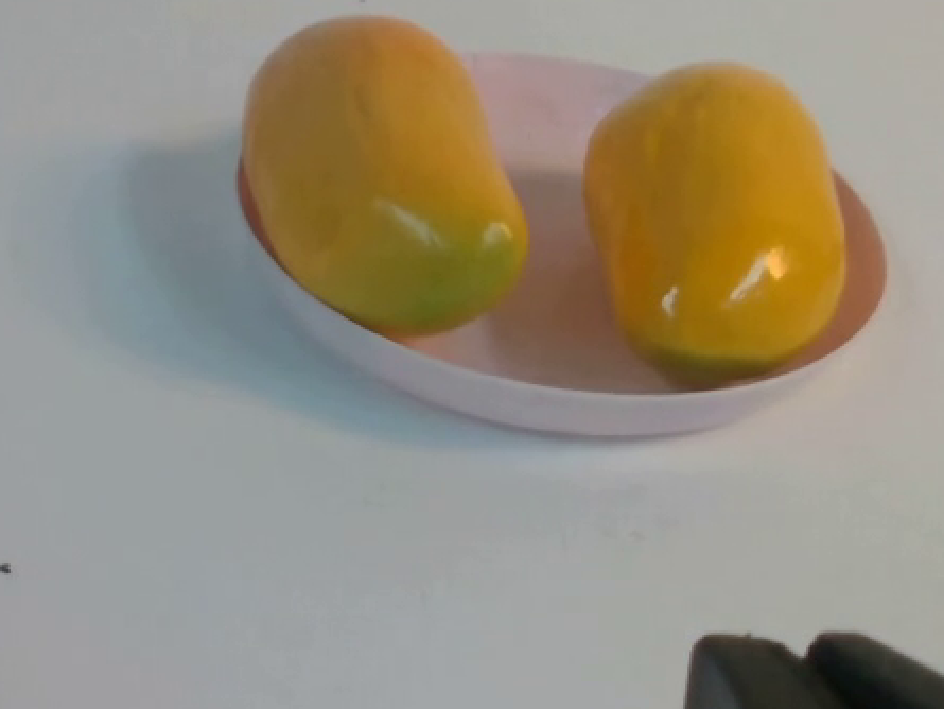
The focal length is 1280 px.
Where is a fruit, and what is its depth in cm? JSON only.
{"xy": [382, 194], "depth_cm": 30.9}
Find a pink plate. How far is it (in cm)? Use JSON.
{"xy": [544, 364], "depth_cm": 34.7}
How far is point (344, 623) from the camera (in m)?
0.277
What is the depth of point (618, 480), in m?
0.318
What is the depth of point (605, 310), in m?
0.367
